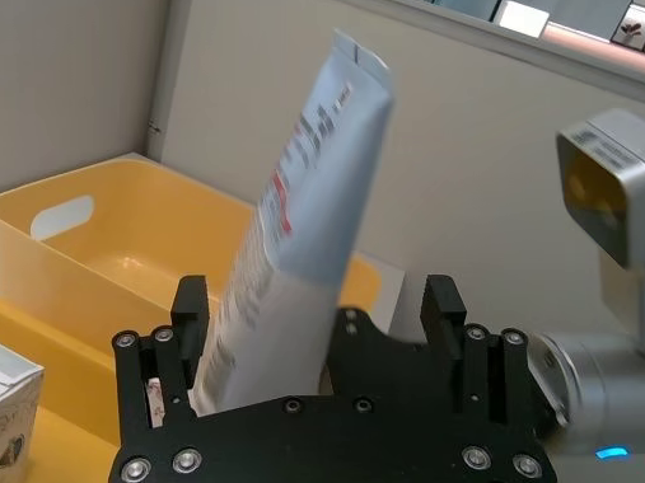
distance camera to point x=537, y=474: 11.8 centimeters.
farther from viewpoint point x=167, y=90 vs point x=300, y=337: Point x=167, y=90.
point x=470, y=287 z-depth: 73.2 centimeters.
